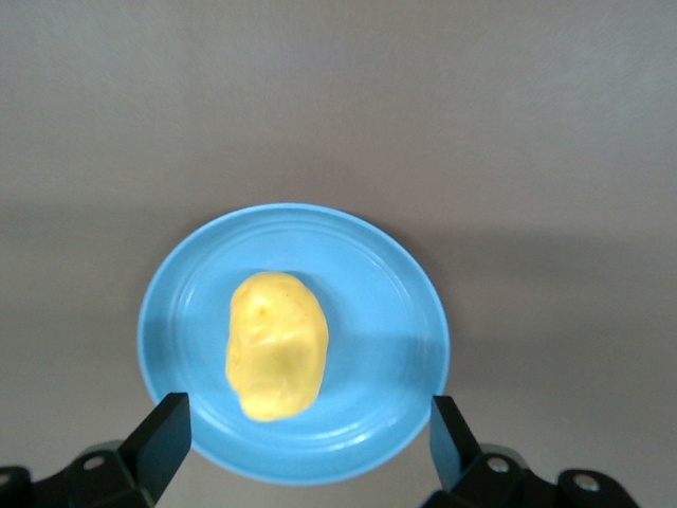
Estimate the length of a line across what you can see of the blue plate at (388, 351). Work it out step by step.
True size ≈ 19.6 cm
Opposite edges: (199, 228), (390, 456)
Size in the image = √((390 - 199)² + (456 - 228)²) = 297 px
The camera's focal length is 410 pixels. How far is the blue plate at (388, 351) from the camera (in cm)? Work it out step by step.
Distance from the camera = focal length · true size / size in the image = 410 · 19.6 / 297 = 27.1 cm
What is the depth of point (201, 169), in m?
0.252
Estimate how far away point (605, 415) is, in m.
0.289
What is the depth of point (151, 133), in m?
0.247
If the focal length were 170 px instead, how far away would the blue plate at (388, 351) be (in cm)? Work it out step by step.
Distance from the camera = focal length · true size / size in the image = 170 · 19.6 / 297 = 11.2 cm
